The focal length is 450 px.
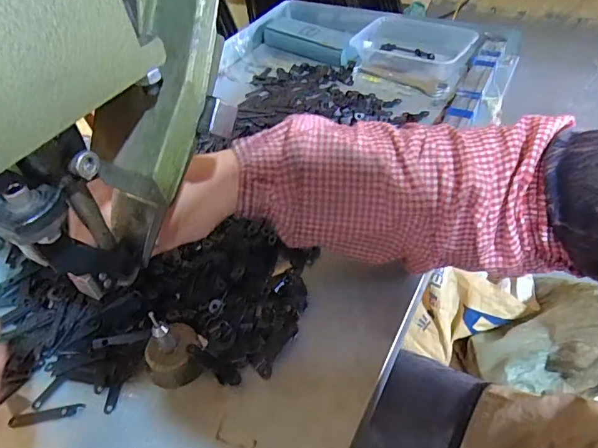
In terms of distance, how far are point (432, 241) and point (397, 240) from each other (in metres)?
0.03

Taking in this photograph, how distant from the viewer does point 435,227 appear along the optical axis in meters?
0.33

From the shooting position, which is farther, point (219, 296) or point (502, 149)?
point (219, 296)

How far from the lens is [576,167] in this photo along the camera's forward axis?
0.900ft

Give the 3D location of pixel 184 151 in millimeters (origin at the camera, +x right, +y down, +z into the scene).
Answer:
(-61, -39, 243)

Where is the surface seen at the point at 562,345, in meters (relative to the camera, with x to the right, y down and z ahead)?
(0.480, 0.220, 0.800)

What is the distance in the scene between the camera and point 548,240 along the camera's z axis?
0.30 meters

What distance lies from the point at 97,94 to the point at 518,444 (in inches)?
19.36

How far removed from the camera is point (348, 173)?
31.6 centimetres

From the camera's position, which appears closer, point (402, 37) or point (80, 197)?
point (80, 197)

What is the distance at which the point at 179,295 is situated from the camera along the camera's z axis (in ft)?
1.28

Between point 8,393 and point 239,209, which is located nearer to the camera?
point 239,209

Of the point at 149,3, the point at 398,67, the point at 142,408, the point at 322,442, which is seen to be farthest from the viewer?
the point at 398,67

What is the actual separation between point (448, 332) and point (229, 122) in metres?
0.91

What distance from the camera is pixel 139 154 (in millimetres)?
244

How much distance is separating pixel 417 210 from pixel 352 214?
0.05m

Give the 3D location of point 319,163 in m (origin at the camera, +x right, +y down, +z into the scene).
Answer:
(0.015, -0.043, 0.317)

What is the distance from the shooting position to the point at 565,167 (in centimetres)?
28.2

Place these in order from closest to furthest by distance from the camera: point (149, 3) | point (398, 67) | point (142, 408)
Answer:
point (149, 3), point (142, 408), point (398, 67)

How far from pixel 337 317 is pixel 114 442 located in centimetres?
18.4

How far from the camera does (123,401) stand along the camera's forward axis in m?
0.35

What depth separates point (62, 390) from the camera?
0.36 metres

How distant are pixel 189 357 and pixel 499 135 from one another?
0.28 metres
